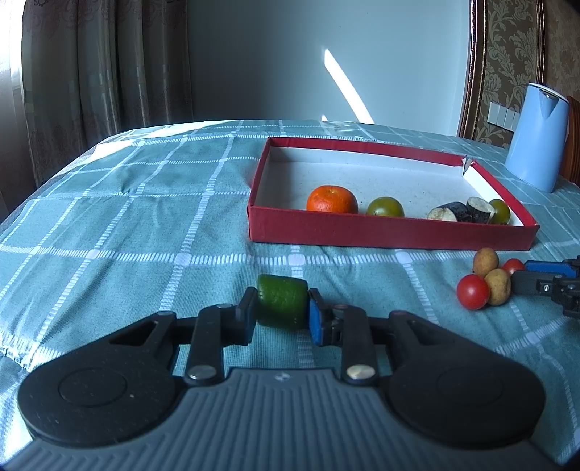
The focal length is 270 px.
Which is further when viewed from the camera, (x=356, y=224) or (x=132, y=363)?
(x=356, y=224)

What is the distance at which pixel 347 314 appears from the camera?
9.4cm

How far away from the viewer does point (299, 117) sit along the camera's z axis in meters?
1.12

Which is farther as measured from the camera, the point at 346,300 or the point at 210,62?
the point at 210,62

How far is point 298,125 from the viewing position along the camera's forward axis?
1.788ft

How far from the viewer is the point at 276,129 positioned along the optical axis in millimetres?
516

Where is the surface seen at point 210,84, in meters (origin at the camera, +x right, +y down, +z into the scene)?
(-0.332, -0.676, 1.104)

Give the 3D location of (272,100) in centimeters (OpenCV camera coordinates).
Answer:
(-4.1, -57.3, 110.4)

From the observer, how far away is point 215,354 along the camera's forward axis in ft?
0.23

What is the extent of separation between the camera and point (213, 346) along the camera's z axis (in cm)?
7.2

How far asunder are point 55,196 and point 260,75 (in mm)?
1013

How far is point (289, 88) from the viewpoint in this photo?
3.468 ft

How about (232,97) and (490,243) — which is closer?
(490,243)

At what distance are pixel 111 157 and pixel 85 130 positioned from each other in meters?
0.42

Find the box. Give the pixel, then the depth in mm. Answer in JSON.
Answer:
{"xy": [392, 236], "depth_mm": 207}

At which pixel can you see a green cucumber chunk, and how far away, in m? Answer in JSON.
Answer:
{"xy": [281, 308], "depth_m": 0.131}

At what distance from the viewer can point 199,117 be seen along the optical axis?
1.21 m

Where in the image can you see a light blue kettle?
(537, 141)

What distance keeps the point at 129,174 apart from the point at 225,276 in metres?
0.25

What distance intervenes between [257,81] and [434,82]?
767 mm
